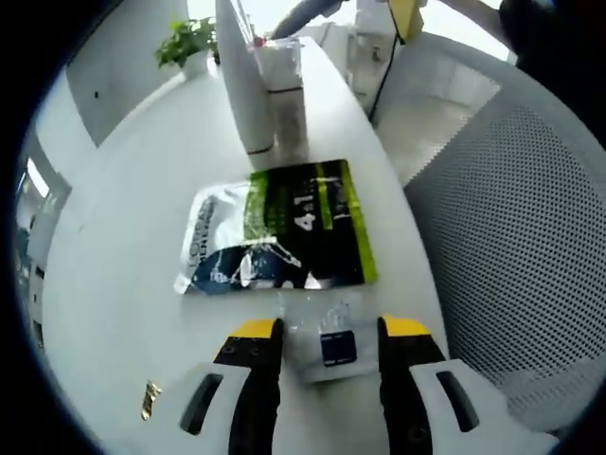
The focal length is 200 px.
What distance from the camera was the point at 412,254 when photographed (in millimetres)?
143

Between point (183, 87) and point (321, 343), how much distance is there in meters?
0.93

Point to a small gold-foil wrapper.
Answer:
[150, 398]

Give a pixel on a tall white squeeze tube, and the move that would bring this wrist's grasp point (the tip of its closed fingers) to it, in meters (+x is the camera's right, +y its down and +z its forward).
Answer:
(244, 90), offset (-0.052, -0.150, -0.018)

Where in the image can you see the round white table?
[123,284]

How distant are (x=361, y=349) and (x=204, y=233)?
15.4cm

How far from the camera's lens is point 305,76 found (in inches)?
13.74

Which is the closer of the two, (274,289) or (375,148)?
(274,289)

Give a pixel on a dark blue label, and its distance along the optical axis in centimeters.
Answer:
[329,343], 11.4 centimeters

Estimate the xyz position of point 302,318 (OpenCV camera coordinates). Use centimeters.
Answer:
(-1.3, 5.6, 12.3)

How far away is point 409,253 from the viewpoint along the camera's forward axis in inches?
5.65

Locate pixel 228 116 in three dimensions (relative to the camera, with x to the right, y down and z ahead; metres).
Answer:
(-0.155, -0.194, 0.265)

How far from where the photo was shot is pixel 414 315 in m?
0.12

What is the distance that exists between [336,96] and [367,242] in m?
0.27

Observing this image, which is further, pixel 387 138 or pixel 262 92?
pixel 387 138

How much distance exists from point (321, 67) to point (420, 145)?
1268mm

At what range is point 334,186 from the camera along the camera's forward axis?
172 mm

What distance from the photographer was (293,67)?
0.11m

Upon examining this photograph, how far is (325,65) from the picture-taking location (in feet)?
1.32

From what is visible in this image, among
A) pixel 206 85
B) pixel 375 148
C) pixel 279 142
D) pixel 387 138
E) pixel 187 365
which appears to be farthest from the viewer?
pixel 387 138

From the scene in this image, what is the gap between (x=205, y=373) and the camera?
0.163ft
